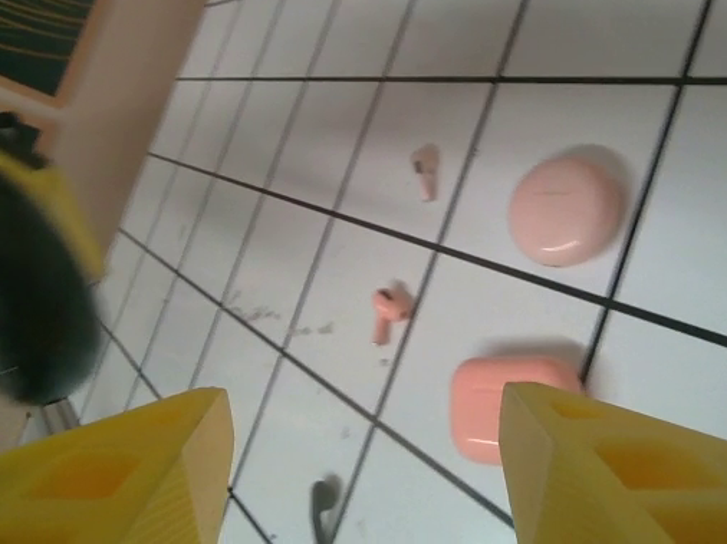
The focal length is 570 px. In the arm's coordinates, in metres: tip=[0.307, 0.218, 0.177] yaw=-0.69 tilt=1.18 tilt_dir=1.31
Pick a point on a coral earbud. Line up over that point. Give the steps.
Coral earbud: at (387, 310)
Spot straight below the gripper: (708, 474)
Gap right in the picture ≈ -0.133 m
Gap up in the picture ≈ 0.092 m
Picture right, in the arm's axes = (cos(yaw), sin(yaw)) = (cos(-0.69), sin(-0.69)) = (0.771, -0.637)
Picture up, in the arm's axes = (-sin(yaw), cos(yaw)) = (0.637, 0.771)
Move = gap right × picture right + gap up × picture up = -0.133 × (0.771, -0.637) + 0.092 × (0.637, 0.771) = (-0.044, 0.156) m
Goal = tip + move = (0.307, 0.218) + (-0.044, 0.156) = (0.263, 0.374) m
Length of the move = √((-0.044)² + 0.156²) = 0.162 m
Lined up already (within 0.02 m)? 0.162 ≥ 0.02, so no
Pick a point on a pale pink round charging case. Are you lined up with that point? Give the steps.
Pale pink round charging case: at (563, 207)
Spot straight below the gripper: (708, 474)
Gap right in the picture ≈ -0.018 m
Gap up in the picture ≈ 0.103 m
Picture right, in the arm's axes = (cos(yaw), sin(yaw)) = (cos(-0.69), sin(-0.69)) = (0.771, -0.637)
Picture up, in the arm's axes = (-sin(yaw), cos(yaw)) = (0.637, 0.771)
Move = gap right × picture right + gap up × picture up = -0.018 × (0.771, -0.637) + 0.103 × (0.637, 0.771) = (0.052, 0.091) m
Goal = tip + move = (0.307, 0.218) + (0.052, 0.091) = (0.359, 0.309) m
Length of the move = √(0.052² + 0.091²) = 0.105 m
Lined up (within 0.02 m)? 0.105 ≥ 0.02, so no
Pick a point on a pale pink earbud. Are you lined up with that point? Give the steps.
Pale pink earbud: at (425, 171)
Spot straight below the gripper: (708, 474)
Gap right in the picture ≈ -0.098 m
Gap up in the picture ≈ 0.166 m
Picture right, in the arm's axes = (cos(yaw), sin(yaw)) = (cos(-0.69), sin(-0.69)) = (0.771, -0.637)
Picture up, in the arm's axes = (-sin(yaw), cos(yaw)) = (0.637, 0.771)
Move = gap right × picture right + gap up × picture up = -0.098 × (0.771, -0.637) + 0.166 × (0.637, 0.771) = (0.030, 0.190) m
Goal = tip + move = (0.307, 0.218) + (0.030, 0.190) = (0.337, 0.408) m
Length of the move = √(0.030² + 0.190²) = 0.192 m
Lined up (within 0.02 m)? 0.192 ≥ 0.02, so no
